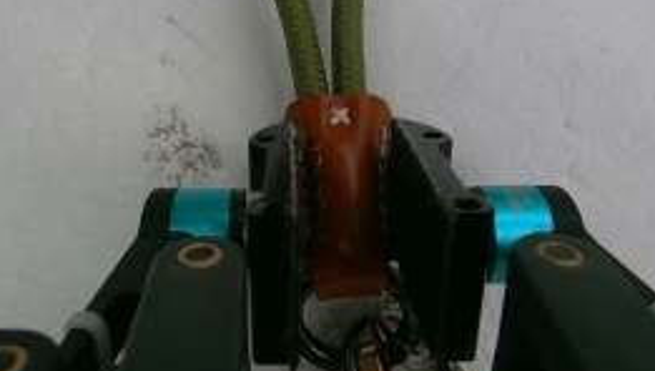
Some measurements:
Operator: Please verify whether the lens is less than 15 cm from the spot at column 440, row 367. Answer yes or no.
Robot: Yes.
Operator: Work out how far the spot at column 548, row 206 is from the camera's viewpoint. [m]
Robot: 0.081 m.
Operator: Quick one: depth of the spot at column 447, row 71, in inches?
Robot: 5.2 in.
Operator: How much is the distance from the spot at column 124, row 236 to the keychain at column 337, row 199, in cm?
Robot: 5.7 cm.
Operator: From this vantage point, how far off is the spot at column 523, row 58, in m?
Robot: 0.132 m.
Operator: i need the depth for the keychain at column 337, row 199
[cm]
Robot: 9.1 cm.
